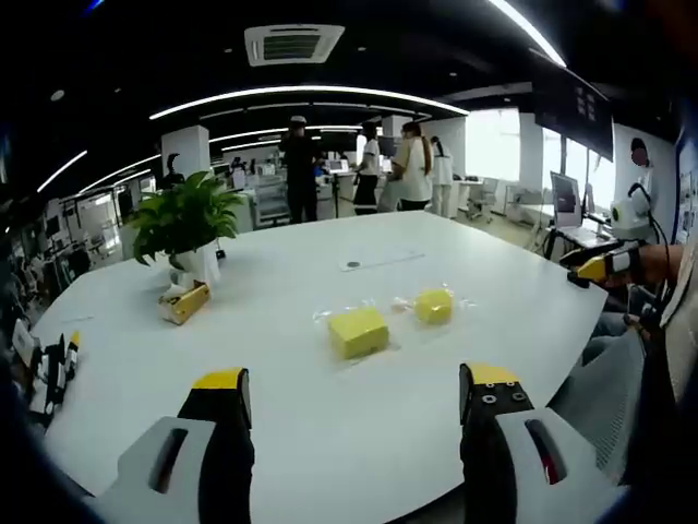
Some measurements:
From where the picture was taken, the point at (x=406, y=199) is about 220 cm away.
Looking at the point at (x=180, y=228) and the point at (x=517, y=198), the one further back is the point at (x=517, y=198).
Between the point at (x=394, y=189) and the point at (x=314, y=384), the lens is nearest to the point at (x=314, y=384).
Ranking the point at (x=262, y=212) and the point at (x=225, y=276) by depth, the farther comes out as the point at (x=262, y=212).
